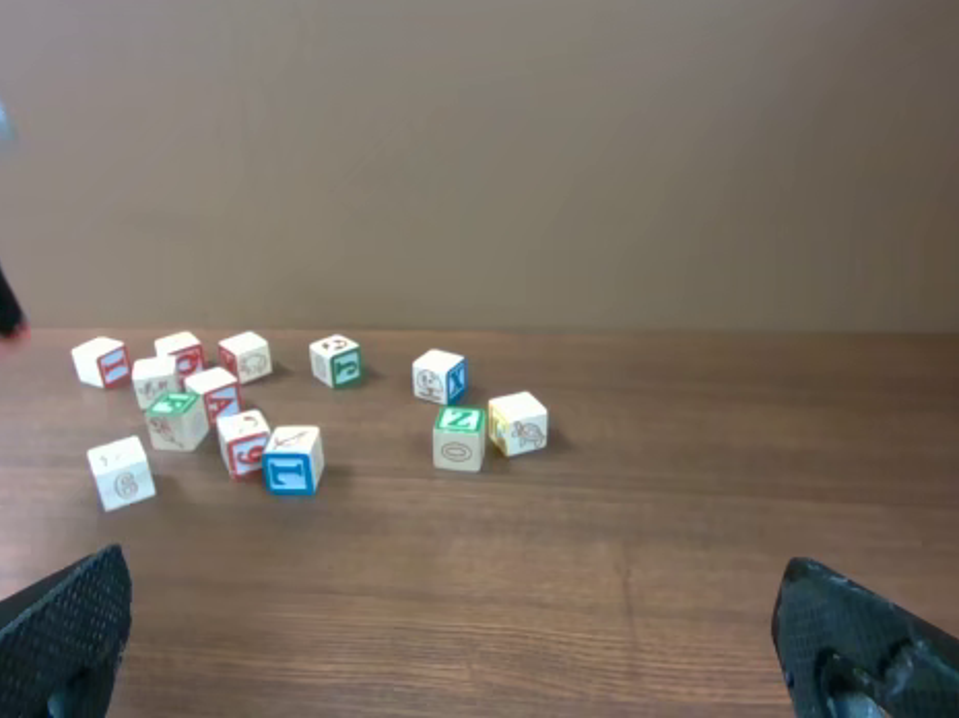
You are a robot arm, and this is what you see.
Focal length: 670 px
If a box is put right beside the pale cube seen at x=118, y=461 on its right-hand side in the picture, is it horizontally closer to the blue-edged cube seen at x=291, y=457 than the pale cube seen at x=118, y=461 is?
Yes.

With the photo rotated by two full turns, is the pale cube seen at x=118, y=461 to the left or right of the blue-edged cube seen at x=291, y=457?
Left.

